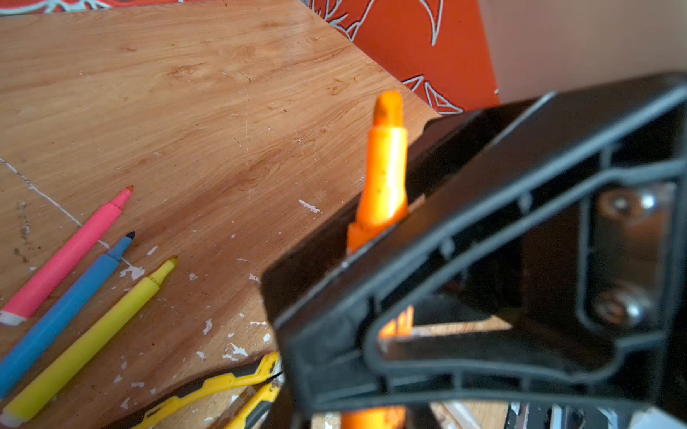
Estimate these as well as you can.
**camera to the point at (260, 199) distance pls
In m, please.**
0.302 m

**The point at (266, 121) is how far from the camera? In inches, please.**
14.5 in

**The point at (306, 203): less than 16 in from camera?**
yes

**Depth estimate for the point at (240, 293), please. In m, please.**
0.245 m

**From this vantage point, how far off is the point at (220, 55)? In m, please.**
0.408 m

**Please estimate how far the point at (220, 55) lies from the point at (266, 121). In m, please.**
0.146 m

